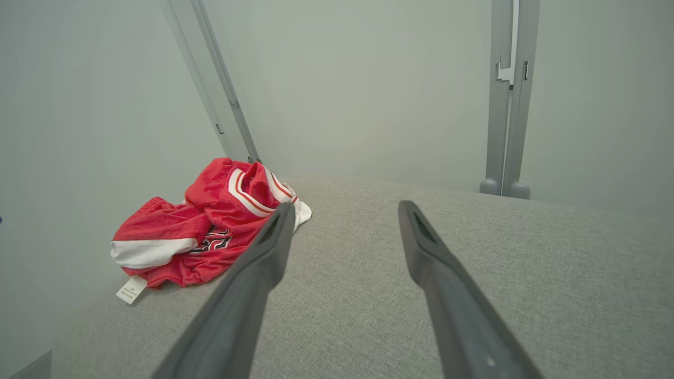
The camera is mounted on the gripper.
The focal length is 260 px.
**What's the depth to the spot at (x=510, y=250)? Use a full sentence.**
Seen from the camera, the spot at (x=510, y=250) lies at a depth of 26.5cm.

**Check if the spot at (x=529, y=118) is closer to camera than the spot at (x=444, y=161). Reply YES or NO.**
YES

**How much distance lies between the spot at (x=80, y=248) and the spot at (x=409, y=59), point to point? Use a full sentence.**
The vector from the spot at (x=80, y=248) to the spot at (x=409, y=59) has a length of 101.3cm.

